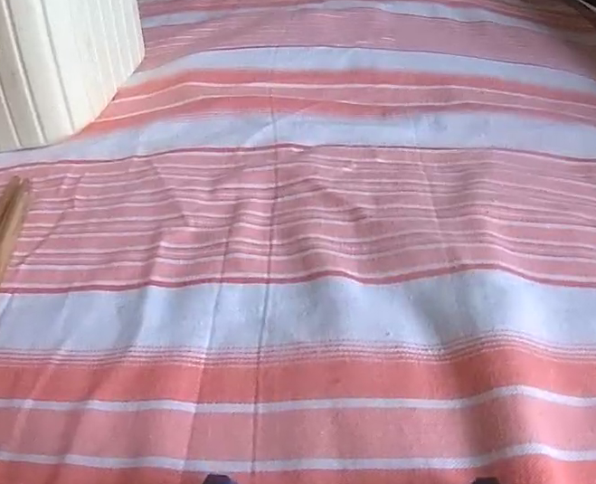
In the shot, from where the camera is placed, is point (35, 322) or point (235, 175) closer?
point (35, 322)

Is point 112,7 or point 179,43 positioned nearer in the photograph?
point 112,7

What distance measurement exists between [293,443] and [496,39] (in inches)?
12.11

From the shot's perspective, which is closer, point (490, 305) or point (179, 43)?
point (490, 305)

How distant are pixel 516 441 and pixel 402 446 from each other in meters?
0.028

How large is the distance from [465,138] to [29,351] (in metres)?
0.189

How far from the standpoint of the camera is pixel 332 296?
163 millimetres

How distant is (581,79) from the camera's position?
294 millimetres

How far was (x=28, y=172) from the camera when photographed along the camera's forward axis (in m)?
0.234

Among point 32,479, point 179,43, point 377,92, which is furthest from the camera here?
point 179,43

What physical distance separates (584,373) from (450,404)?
0.042 metres

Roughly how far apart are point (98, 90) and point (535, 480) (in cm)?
25.8

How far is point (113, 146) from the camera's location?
9.60 inches

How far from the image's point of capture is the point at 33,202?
21.5 centimetres

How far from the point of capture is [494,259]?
0.171 m

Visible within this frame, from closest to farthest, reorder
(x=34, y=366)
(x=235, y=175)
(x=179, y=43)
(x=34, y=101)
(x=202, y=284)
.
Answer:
1. (x=34, y=366)
2. (x=202, y=284)
3. (x=235, y=175)
4. (x=34, y=101)
5. (x=179, y=43)

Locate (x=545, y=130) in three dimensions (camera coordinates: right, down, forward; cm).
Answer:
(11.4, -5.6, 23.9)

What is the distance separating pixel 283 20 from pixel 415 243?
0.237 m

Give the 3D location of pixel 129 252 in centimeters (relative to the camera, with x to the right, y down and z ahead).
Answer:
(-5.8, 0.2, 18.6)

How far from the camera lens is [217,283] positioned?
0.561 ft

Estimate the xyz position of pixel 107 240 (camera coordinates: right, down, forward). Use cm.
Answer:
(-6.8, -0.2, 19.2)

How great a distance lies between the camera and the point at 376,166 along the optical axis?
21.5 centimetres

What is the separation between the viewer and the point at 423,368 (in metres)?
0.140
